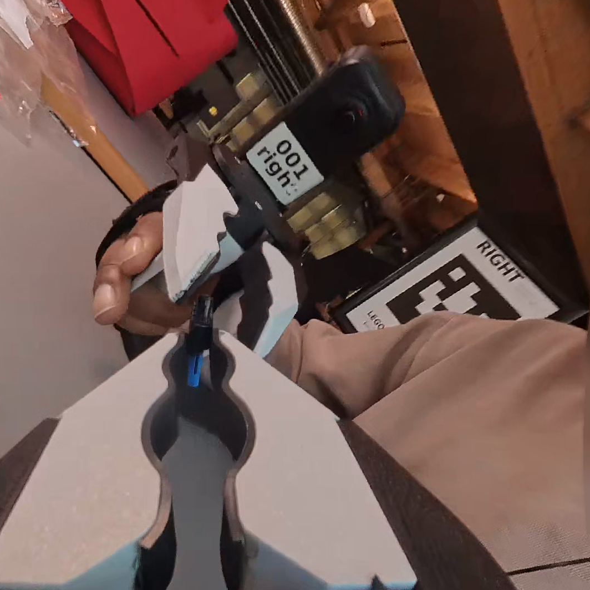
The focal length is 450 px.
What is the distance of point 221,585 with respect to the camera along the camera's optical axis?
0.793 feet

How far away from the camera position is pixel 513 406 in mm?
326

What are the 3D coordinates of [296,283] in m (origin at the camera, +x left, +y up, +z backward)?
(0.002, 0.003, -0.241)

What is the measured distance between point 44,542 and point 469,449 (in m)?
0.29

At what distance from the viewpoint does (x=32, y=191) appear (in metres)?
0.37

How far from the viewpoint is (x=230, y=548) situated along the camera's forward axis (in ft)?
0.22

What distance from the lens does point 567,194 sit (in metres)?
4.68

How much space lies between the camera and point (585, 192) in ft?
15.49

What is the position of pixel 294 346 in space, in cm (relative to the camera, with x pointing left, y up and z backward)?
(0.5, -5.6, -45.3)

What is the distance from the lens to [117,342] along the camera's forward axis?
0.33 meters

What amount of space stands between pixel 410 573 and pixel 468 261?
2.852 feet

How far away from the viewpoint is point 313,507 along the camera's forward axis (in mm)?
73

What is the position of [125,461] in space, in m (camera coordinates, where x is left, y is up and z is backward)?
(0.032, -0.031, -0.075)

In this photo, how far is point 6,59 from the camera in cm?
43.6
